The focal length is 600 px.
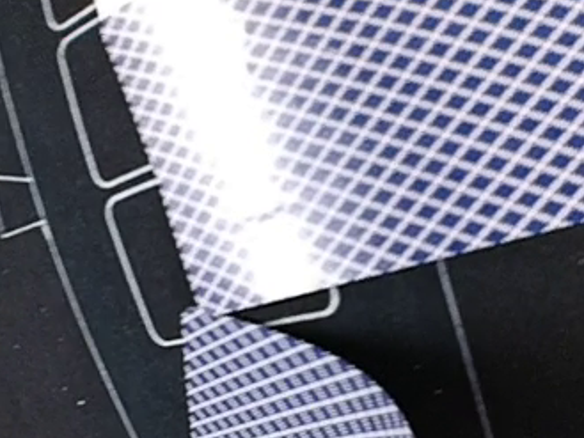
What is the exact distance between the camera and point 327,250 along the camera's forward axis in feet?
0.336

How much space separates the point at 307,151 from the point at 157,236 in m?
0.038

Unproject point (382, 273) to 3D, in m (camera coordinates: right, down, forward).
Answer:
(0.015, 0.009, 0.100)

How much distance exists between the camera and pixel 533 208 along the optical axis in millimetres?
85

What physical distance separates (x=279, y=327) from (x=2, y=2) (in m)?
0.098

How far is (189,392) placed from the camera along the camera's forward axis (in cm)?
12.5

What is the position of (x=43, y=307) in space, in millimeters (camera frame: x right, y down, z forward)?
(-63, 20, 141)

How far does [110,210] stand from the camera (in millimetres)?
123

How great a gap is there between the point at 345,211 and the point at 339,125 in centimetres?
1.4

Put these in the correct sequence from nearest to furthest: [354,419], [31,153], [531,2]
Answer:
1. [531,2]
2. [354,419]
3. [31,153]

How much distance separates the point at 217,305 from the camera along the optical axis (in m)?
0.116

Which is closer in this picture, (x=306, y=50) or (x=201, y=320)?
(x=306, y=50)

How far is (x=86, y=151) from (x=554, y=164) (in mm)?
91

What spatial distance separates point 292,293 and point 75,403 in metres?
0.076

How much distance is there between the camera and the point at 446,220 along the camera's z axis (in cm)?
9.2

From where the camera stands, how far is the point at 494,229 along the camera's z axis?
0.089 metres

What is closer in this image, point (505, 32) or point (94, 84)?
point (505, 32)

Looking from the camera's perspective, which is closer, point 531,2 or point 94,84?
point 531,2

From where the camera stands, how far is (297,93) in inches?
3.87

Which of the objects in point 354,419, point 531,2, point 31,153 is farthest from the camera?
point 31,153

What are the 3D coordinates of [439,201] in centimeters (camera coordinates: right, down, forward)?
(2.3, -0.3, 9.2)

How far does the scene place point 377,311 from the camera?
102mm

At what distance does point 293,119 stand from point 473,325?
0.045 m
